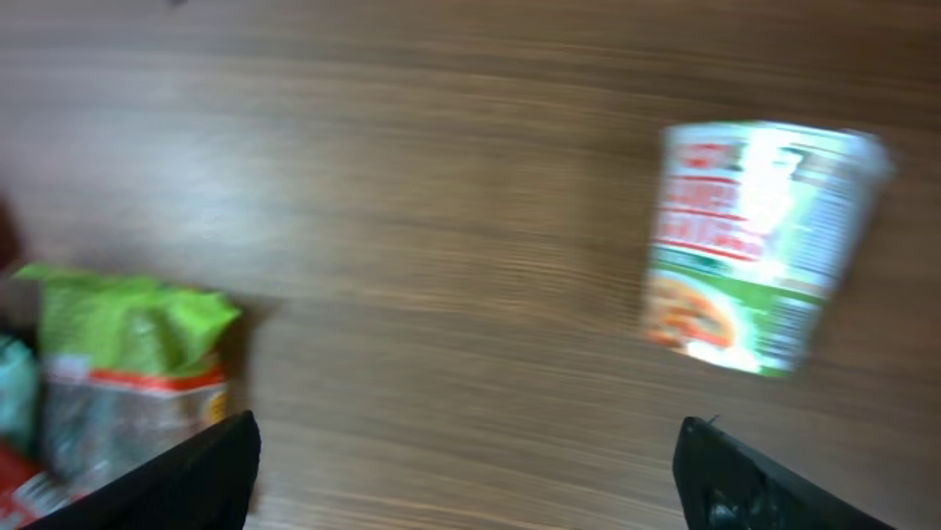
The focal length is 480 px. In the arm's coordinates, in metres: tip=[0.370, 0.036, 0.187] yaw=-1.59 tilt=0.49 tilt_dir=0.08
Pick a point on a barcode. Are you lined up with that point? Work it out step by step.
Barcode: at (40, 495)
Where the gripper would land: (484, 339)
Gap right in the image ≈ -0.257 m
Gap up in the image ≈ -0.091 m
Image right, in the arm's axes = (cos(yaw), sin(yaw)) = (cos(-1.59), sin(-1.59)) = (-0.019, -1.000)
Image up, in the arm's axes = (-sin(yaw), cos(yaw)) = (1.000, -0.019)
Move = gap right × image right + gap up × image up = -0.257 × (-0.019, -1.000) + (-0.091) × (1.000, -0.019) = (-0.086, 0.259) m
Goal = tip + move = (0.370, 0.036) + (-0.086, 0.259) = (0.284, 0.295) m
Length of the move = √((-0.086)² + 0.259²) = 0.273 m
Lined up (within 0.02 m)? 0.273 ≥ 0.02, so no
